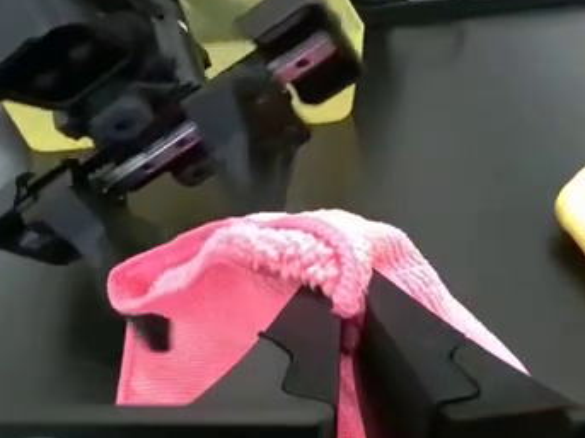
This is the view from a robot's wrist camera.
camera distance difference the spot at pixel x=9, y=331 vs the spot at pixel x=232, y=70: 60 millimetres
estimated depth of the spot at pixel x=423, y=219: 308 millimetres
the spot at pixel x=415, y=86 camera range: 425 millimetres
